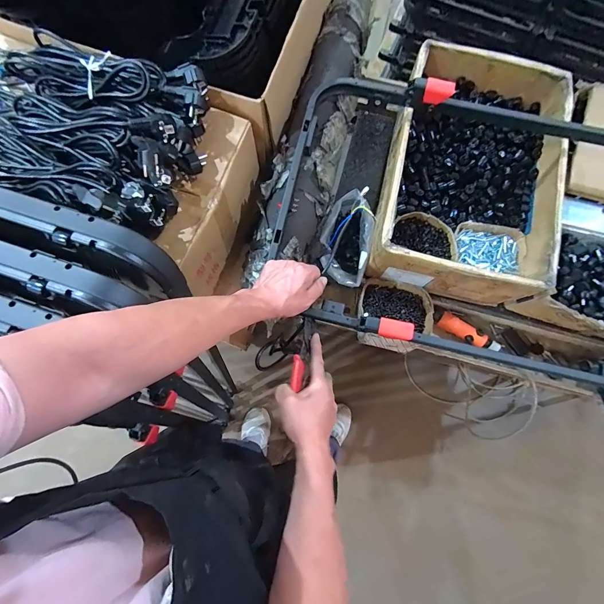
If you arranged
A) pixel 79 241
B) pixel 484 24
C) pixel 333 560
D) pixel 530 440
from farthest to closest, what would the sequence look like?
pixel 530 440, pixel 484 24, pixel 79 241, pixel 333 560

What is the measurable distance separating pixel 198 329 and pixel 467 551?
1.601m

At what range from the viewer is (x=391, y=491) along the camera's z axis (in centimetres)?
130.4

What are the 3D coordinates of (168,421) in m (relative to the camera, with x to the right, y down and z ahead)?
(-0.250, 0.224, 0.605)

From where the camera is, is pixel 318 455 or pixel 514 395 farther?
pixel 514 395

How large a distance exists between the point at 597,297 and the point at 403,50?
49.36 inches

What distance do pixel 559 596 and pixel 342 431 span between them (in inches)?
34.25

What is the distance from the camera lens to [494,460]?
1541 millimetres

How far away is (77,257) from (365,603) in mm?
1700

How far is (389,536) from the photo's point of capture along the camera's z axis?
1.496m

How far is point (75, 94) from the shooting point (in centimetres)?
56.4

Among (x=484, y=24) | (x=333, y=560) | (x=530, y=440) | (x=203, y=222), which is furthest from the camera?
(x=530, y=440)

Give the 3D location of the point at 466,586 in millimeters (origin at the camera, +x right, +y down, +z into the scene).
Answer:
(635, 1101, 1249)

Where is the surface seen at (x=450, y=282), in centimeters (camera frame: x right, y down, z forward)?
(32.0, -4.1, 69.7)

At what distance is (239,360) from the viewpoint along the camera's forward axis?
1.404 meters

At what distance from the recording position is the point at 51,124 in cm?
54.7

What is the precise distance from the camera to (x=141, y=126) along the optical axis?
504 millimetres

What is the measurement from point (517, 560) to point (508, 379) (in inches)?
26.52

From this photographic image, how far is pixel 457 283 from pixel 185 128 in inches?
23.78

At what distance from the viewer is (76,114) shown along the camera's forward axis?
0.533m

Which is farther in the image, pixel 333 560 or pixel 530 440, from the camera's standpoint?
pixel 530 440

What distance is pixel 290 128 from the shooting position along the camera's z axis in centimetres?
69.5

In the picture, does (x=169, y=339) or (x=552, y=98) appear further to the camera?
(x=552, y=98)
